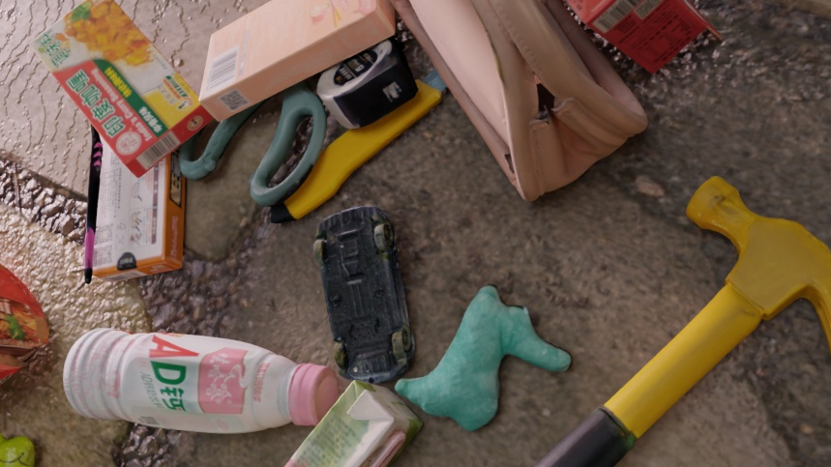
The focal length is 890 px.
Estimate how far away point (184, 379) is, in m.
0.585
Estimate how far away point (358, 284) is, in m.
0.578
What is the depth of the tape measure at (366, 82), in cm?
62.4
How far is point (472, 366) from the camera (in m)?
0.537
